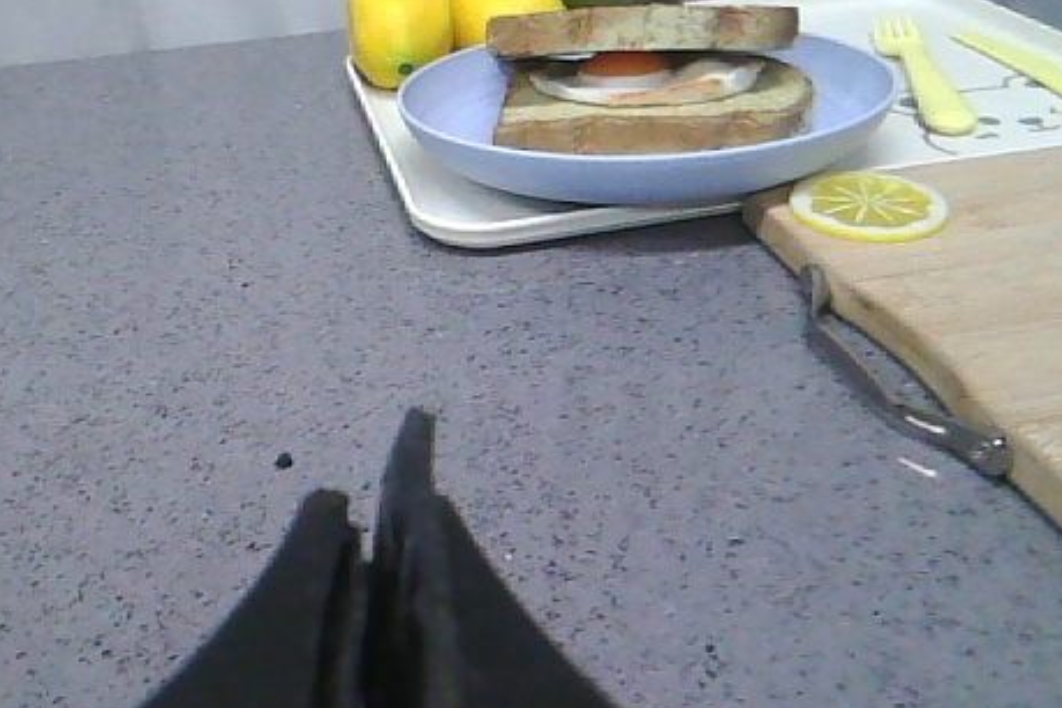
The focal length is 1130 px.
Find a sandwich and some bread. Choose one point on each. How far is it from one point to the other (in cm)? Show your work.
Sandwich: at (609, 79), depth ~ 52.3 cm
Bread: at (542, 123), depth ~ 50.9 cm
Difference across the image ~ 4.0 cm
Depth difference = 52.3 - 50.9 = 1.4 cm
Straight-line distance = sqrt(difference across the image**2 + depth difference**2) = sqrt(4.0**2 + 1.4**2) = 4.2 cm
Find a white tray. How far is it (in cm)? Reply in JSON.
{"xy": [466, 216], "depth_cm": 50.5}
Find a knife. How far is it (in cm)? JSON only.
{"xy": [1026, 56], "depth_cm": 61.7}
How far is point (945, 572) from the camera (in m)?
0.302
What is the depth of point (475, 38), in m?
0.642
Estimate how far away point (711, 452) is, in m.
0.353
